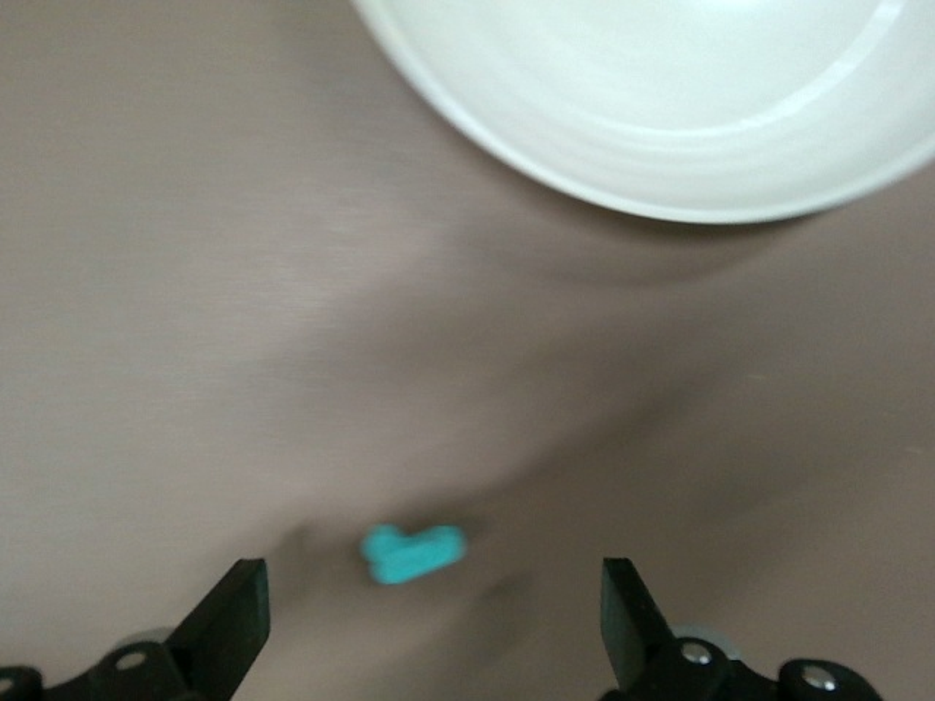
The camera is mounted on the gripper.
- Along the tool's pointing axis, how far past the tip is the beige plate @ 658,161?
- 1.2 centimeters
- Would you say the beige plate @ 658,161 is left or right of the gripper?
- Right
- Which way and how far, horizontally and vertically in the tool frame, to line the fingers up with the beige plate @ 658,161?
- Right 6.5 centimeters, up 11.9 centimeters
